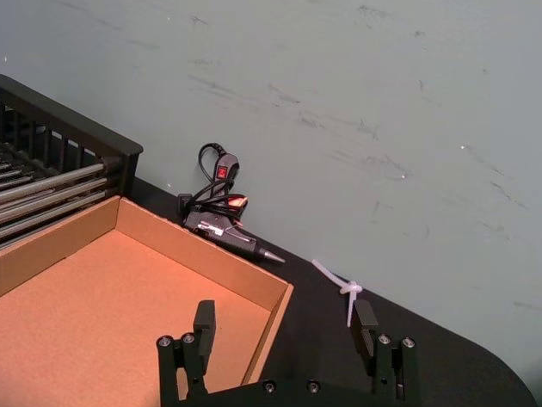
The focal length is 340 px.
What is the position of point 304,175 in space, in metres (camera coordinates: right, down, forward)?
(0.040, -0.032, 0.398)

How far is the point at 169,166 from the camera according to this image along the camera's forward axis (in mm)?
455

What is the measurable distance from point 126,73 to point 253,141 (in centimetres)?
18.9

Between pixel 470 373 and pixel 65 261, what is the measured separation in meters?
0.425

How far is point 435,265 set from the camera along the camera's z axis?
15.31 inches

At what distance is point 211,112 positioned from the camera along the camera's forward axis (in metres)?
0.408

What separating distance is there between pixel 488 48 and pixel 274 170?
240 mm

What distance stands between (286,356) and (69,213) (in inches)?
9.26

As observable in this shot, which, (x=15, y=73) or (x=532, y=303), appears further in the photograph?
(x=15, y=73)

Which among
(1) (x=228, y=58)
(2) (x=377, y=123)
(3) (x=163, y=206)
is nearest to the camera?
(2) (x=377, y=123)

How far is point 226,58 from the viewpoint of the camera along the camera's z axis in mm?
381

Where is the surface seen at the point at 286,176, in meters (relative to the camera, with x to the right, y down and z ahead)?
(0.019, -0.032, 0.405)

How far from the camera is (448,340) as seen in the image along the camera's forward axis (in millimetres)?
396

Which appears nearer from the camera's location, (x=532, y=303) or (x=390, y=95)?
(x=390, y=95)

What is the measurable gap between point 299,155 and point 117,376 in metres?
0.275

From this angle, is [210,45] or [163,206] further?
[163,206]

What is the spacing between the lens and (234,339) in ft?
0.960

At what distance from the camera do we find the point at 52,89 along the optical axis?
476 millimetres

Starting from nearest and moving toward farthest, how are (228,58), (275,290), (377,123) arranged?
(275,290)
(377,123)
(228,58)

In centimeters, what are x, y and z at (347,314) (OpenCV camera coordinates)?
(8.5, 12.3, 37.3)

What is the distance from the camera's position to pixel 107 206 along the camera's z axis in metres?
0.332

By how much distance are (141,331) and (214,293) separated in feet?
0.269

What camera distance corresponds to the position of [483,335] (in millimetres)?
402
